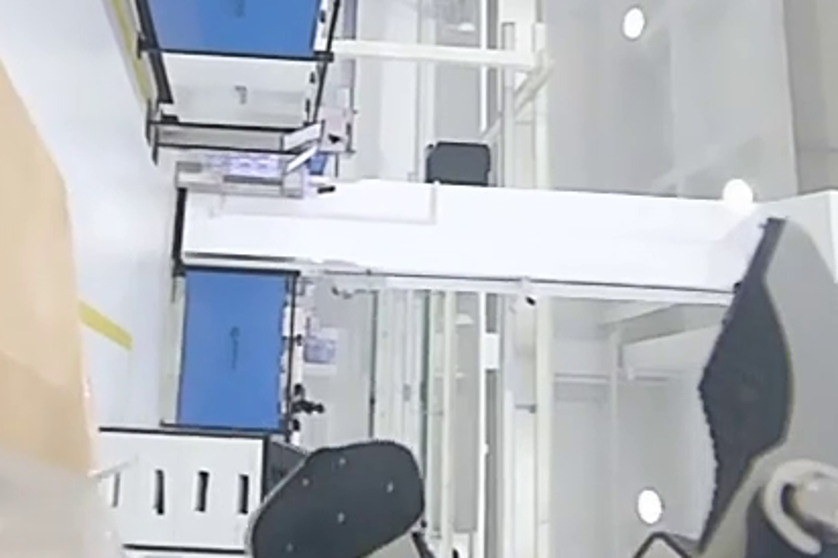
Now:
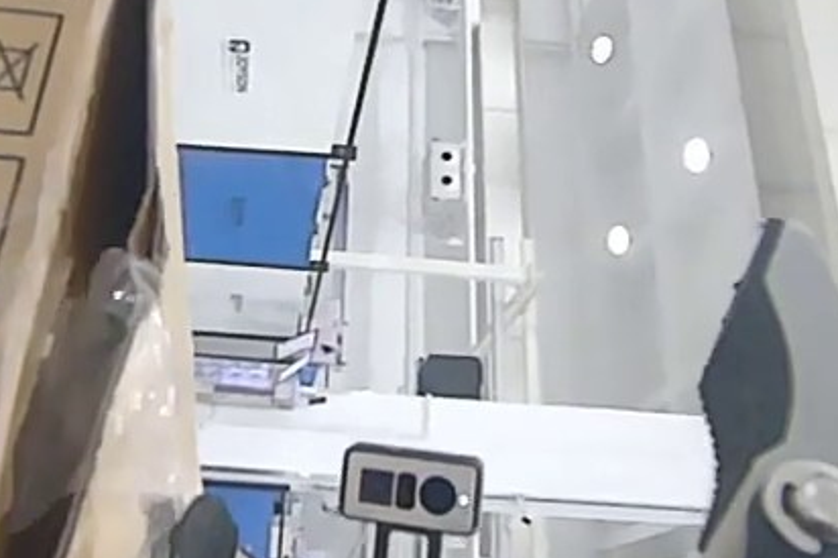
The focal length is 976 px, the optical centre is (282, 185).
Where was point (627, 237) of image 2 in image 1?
[643, 20]
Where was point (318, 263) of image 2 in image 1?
[323, 53]
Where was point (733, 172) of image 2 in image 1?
out of view
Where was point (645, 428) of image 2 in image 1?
[652, 211]
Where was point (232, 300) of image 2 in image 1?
[237, 92]
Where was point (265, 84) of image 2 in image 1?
out of view
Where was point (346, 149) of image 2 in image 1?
out of view
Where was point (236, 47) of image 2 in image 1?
out of view
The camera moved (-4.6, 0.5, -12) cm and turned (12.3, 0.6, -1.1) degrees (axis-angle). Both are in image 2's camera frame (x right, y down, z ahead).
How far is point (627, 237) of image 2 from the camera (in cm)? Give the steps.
Match in image 1: (643, 20)
Lens distortion: small
With the camera's turn undone = (643, 20) rotated by (-12.3, -0.6, 1.1) degrees = (628, 238)
Parallax in x = 628 - 627 = 1 px, too small to triangulate
Depth: about 700.8 cm
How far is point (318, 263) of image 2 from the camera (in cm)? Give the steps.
Match in image 1: (323, 53)
Lens distortion: small
With the camera's turn undone = (323, 53) rotated by (-12.3, -0.6, 1.1) degrees = (313, 264)
Parallax in x = 313 - 318 = -5 px, too small to triangulate
Depth: about 507.6 cm
